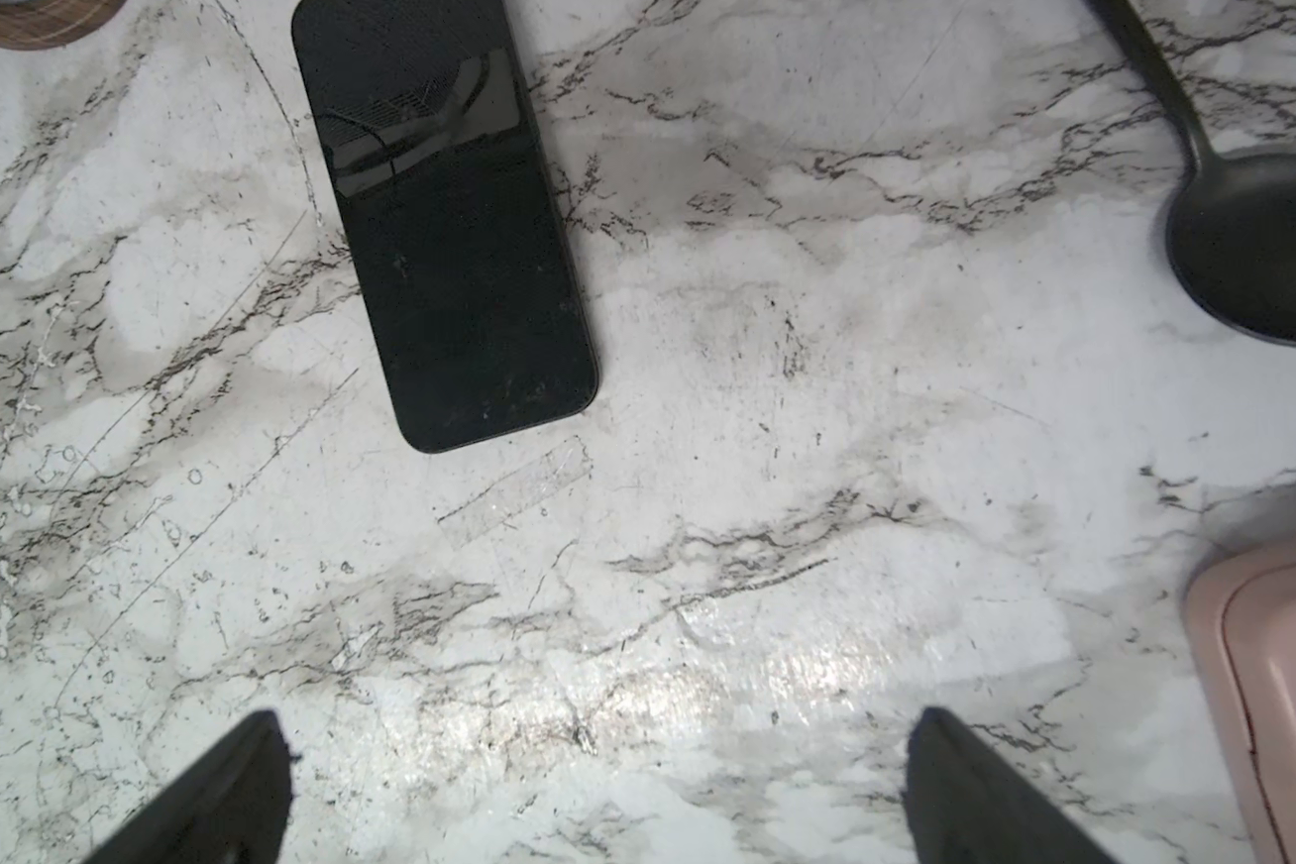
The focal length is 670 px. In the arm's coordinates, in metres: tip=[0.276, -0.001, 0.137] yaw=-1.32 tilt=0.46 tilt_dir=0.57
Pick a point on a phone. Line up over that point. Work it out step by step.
Phone: at (399, 36)
Where the gripper would land: (644, 526)
Gap right in the image ≈ -0.078 m
Gap up in the image ≈ 0.148 m
Image right, in the arm's axes = (cos(yaw), sin(yaw)) = (cos(-1.32), sin(-1.32)) = (0.248, -0.969)
Image up, in the arm's axes = (-sin(yaw), cos(yaw)) = (0.969, 0.248)
Move = gap right × image right + gap up × image up = -0.078 × (0.248, -0.969) + 0.148 × (0.969, 0.248) = (0.124, 0.112) m
Target = tip + move = (0.276, -0.001) + (0.124, 0.112) = (0.400, 0.111) m
Distance to move = √(0.124² + 0.112²) = 0.167 m
Lined up before moving (within 0.02 m)? 0.167 ≥ 0.02, so no
